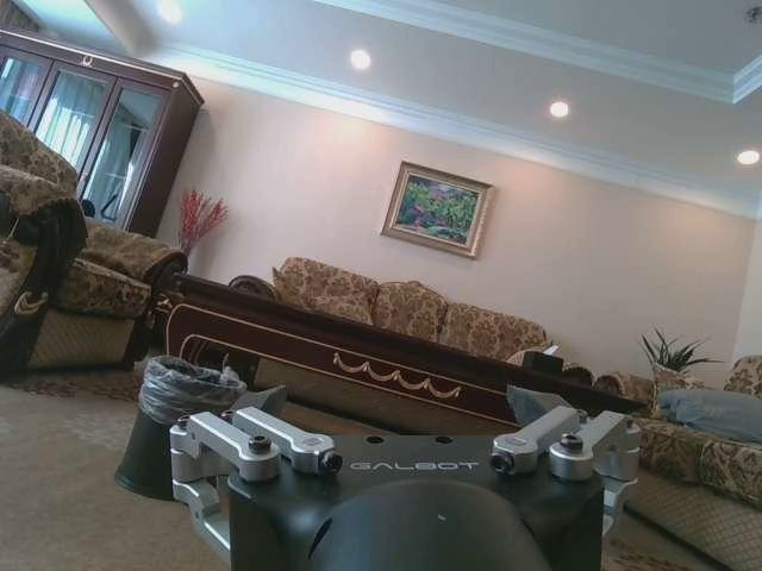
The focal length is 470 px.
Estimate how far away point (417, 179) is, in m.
3.844
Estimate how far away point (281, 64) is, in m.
3.877
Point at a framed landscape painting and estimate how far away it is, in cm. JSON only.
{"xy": [437, 208], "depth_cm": 381.3}
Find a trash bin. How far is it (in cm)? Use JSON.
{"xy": [179, 389], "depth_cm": 101.4}
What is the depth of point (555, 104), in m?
3.386
